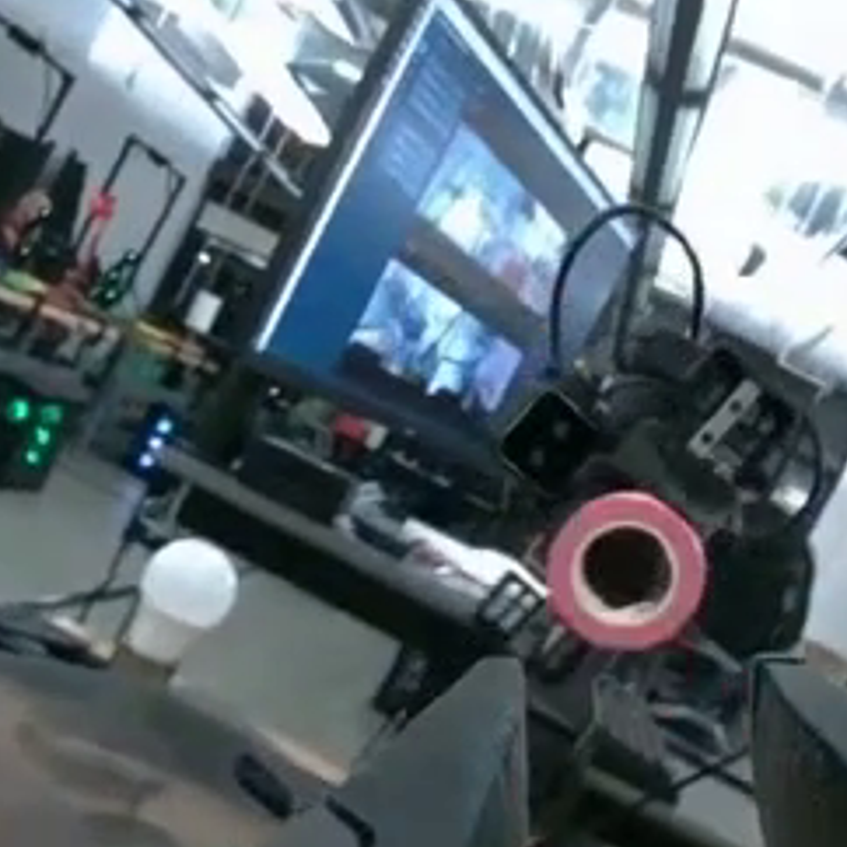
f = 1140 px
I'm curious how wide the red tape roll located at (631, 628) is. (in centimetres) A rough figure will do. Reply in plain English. The true width of the red tape roll located at (631, 628) is 6 cm.
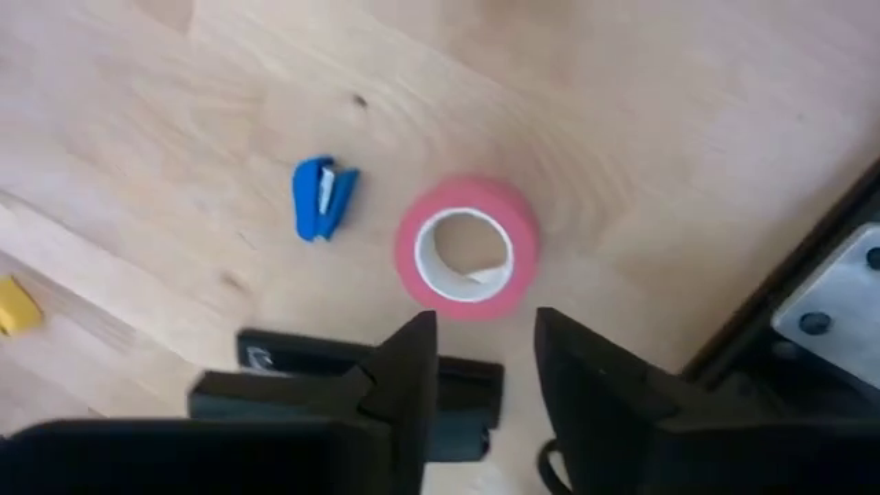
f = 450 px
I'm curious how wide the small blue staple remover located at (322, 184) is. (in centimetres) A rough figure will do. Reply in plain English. The true width of the small blue staple remover located at (322, 184) is 3 cm.
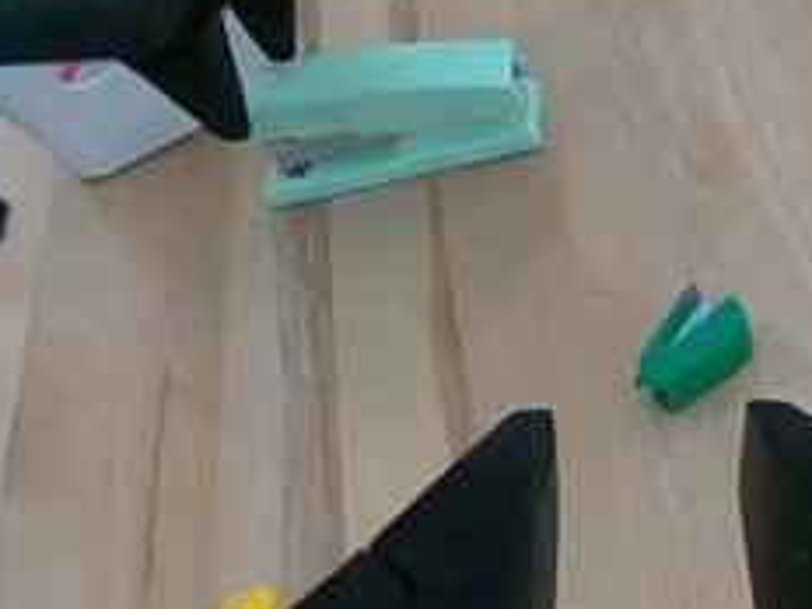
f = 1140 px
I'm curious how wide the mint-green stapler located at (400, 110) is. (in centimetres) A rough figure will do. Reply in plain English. The true width of the mint-green stapler located at (400, 110) is 5 cm.
